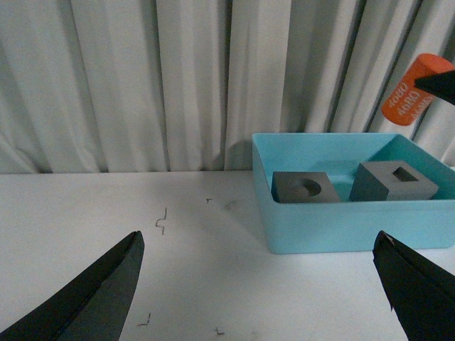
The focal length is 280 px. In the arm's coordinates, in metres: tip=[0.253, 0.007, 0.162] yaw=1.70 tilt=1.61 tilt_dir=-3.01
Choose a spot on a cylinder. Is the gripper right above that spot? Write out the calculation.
Cylinder: at (411, 89)
Where the gripper would land: below the image
Offset right in the image ~ 0.179 m
Offset up in the image ~ 0.213 m
Image right, in the arm's axes = (cos(yaw), sin(yaw)) = (cos(1.70), sin(1.70)) = (-0.129, 0.992)
Image up, in the arm's axes = (-sin(yaw), cos(yaw)) = (-0.992, -0.129)
Move = offset right * image right + offset up * image up = 0.179 * (-0.129, 0.992) + 0.213 * (-0.992, -0.129) = (-0.234, 0.150) m
Goal = tip + move = (0.253, 0.007) + (-0.234, 0.150) = (0.019, 0.157) m
Length of the move = sqrt((-0.234)**2 + 0.150**2) = 0.278 m
Lined up (within 0.02 m)? 0.278 >= 0.02, so no
